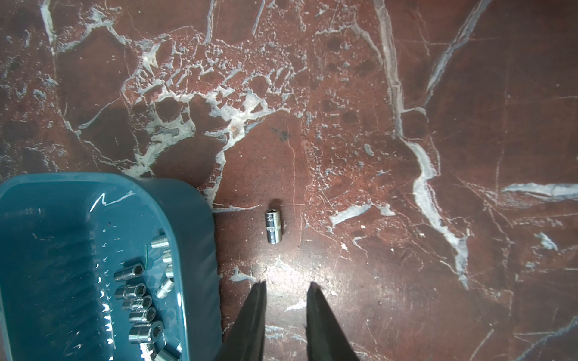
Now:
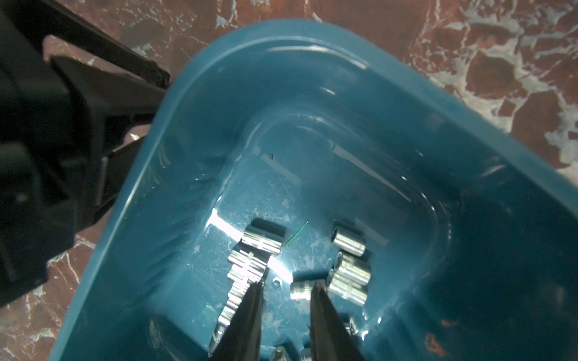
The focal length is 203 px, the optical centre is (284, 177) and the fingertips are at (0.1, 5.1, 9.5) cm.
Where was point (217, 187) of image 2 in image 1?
[91, 260]
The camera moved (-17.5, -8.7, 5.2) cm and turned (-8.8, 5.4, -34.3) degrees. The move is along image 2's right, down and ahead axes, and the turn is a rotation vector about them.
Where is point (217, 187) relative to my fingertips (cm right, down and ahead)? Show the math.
In image 1: (91, 260)
Lens distortion: small
With the camera's turn undone = (91, 260) rotated by (8.8, -5.4, 34.3) degrees = (47, 95)
Disparity in x = 47 - 217 = -170 px
Pixels from centre = 47 - 284 = -237 px
Depth = (focal length × move right - pixels from centre × move ahead) / disparity = (203 × (-17.5) - (-237) × 5.2) / (-170) = (-3552.5 - (-1232.4)) / (-170) = -2320.1 / (-170) = 13.6 cm
Right of the camera = (x - centre x) × depth / focal length = (217 - 284) × 13.6 / 203 = -4.5 cm
Down from the camera = (y - centre y) × depth / focal length = (187 - 177) × 13.6 / 203 = 0.7 cm
Offset = (right, down, depth) - fingertips = (-4.5, 0.7, 13.6) - (0.1, 5.1, 9.5) = (-4.6, -4.4, 4.1) cm
Between the fingers? no
